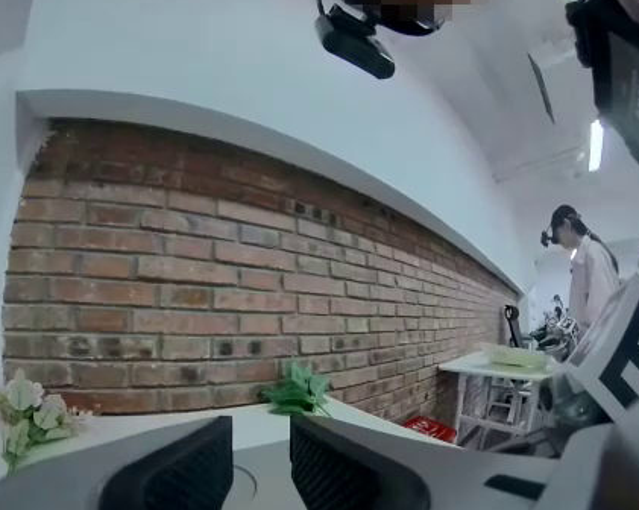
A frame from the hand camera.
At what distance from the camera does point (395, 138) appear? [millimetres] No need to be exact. approximately 944mm
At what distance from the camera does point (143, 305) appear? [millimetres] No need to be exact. approximately 374mm
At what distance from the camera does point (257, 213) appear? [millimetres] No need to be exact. approximately 619mm
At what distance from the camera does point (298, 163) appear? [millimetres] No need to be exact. approximately 675mm
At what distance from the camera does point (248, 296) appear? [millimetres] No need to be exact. approximately 538mm
